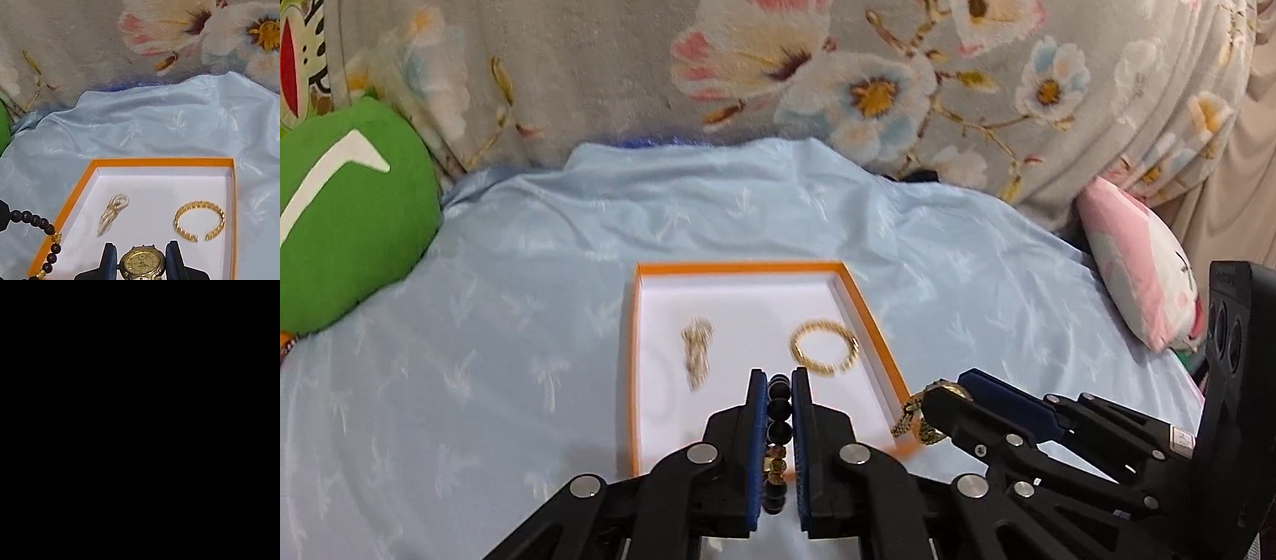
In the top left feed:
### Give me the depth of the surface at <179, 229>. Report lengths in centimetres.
Roughly 27.7 cm.

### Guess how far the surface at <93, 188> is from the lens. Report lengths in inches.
Roughly 14.7 in.

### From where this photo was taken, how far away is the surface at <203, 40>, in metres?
Roughly 0.430 m.

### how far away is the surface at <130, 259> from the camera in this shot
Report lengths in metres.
Roughly 0.111 m.

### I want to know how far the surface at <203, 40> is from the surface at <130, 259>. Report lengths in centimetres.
Roughly 41.2 cm.

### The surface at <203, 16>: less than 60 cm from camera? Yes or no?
Yes.

